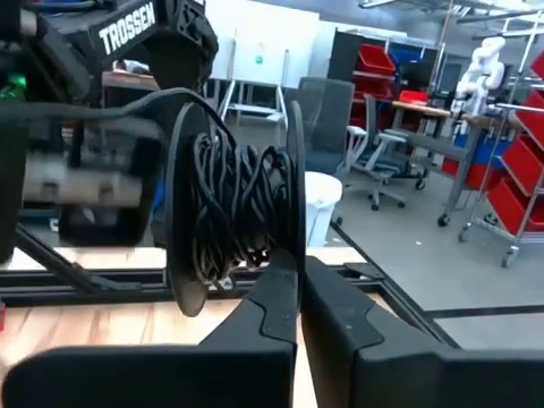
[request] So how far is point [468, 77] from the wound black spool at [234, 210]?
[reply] 3.5 m
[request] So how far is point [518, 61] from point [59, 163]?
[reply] 3.6 m
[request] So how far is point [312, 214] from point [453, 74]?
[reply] 3.8 m
